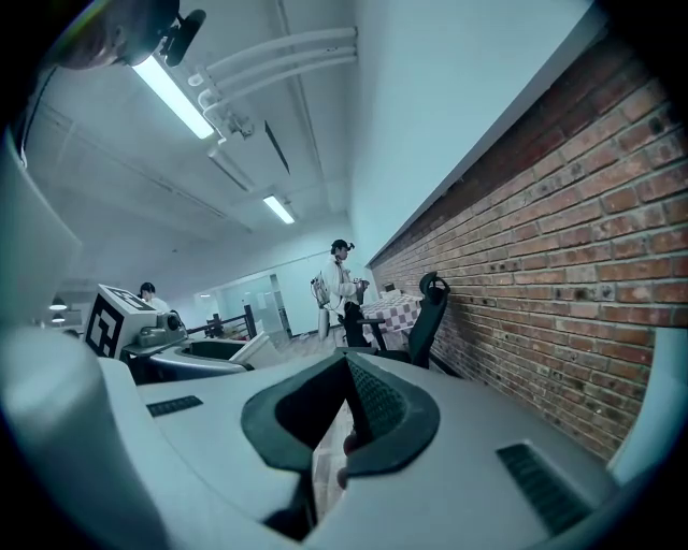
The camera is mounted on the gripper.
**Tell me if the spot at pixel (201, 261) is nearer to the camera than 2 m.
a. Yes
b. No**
b

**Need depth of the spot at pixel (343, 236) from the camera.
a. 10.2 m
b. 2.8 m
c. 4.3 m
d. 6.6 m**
c

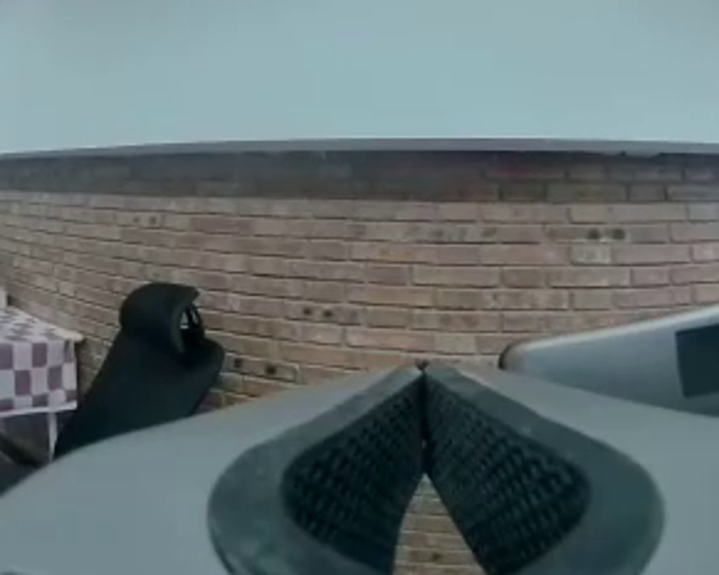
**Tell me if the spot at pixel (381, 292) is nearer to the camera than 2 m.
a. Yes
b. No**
a

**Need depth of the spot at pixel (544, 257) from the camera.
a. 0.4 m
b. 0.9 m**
b

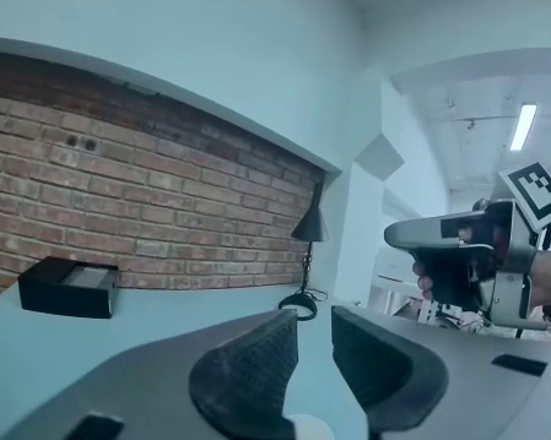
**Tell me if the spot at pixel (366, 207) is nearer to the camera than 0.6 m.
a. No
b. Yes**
a

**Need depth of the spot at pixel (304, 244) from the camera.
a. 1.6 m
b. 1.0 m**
b

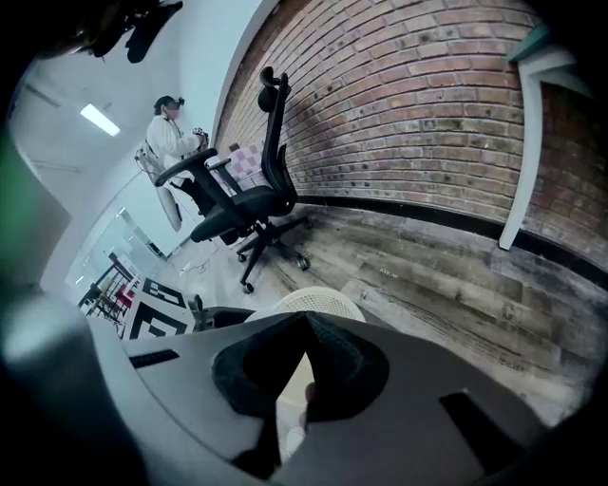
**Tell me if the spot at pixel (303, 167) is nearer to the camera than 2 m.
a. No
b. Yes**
b

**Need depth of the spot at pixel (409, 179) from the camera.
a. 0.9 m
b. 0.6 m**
b

